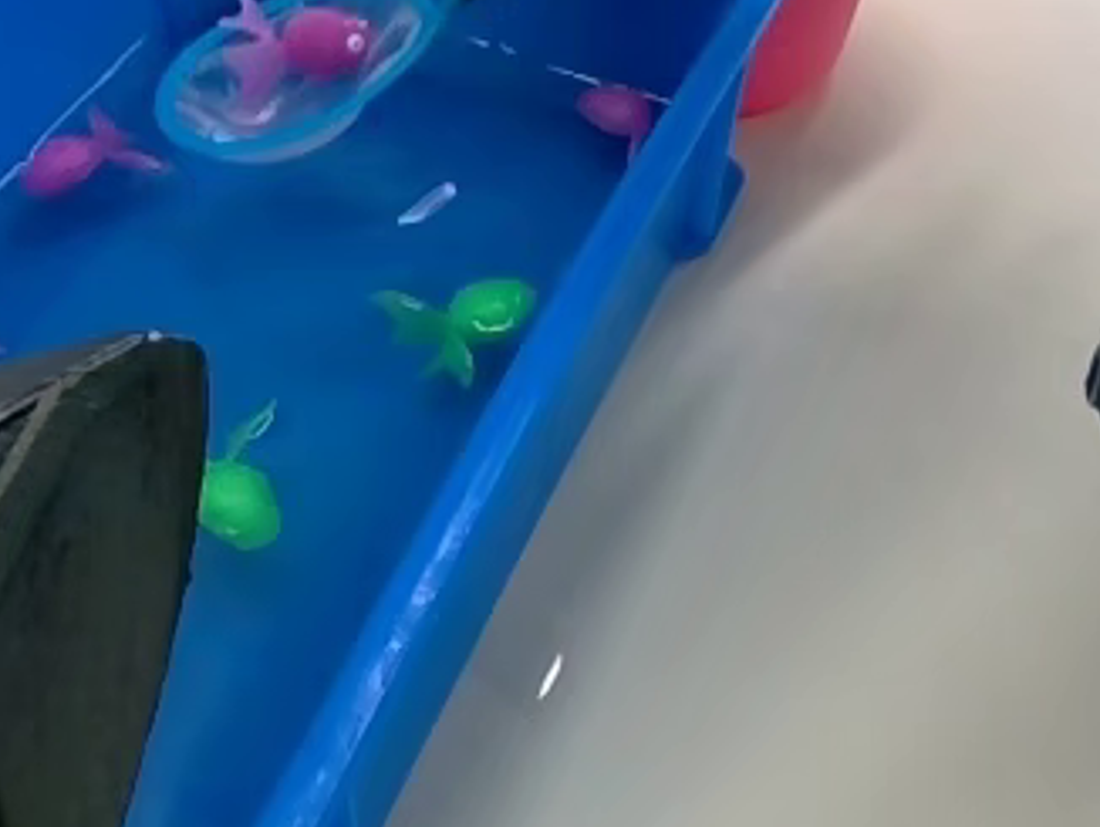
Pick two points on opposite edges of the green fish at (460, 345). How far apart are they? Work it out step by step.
True span ≈ 2.3 cm
Edges: (455, 300), (466, 387)
Apparent span = sqrt((466 - 455)^2 + (387 - 300)^2) = 88 px
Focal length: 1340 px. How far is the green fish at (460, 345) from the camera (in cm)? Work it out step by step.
Depth = focal length * true span / apparent span = 1340 * 2.3 / 88 = 35.0 cm
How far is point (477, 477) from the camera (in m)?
0.246
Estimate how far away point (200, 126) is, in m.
0.356
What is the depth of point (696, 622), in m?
0.310
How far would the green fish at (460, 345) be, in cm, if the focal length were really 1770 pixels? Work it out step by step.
Depth = focal length * true span / apparent span = 1770 * 2.3 / 88 = 46.3 cm
